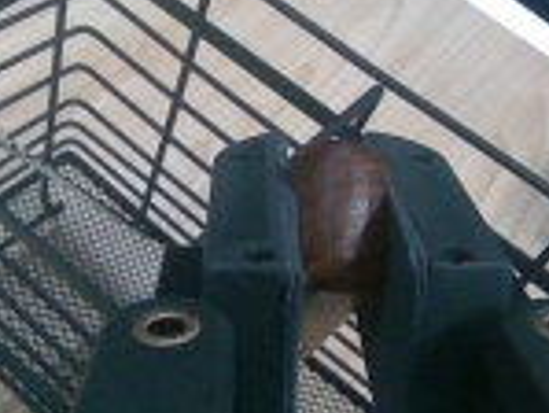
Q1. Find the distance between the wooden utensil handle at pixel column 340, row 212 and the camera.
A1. 9.4 cm

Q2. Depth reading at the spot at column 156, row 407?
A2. 6.2 cm

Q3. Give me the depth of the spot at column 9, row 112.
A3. 34.8 cm

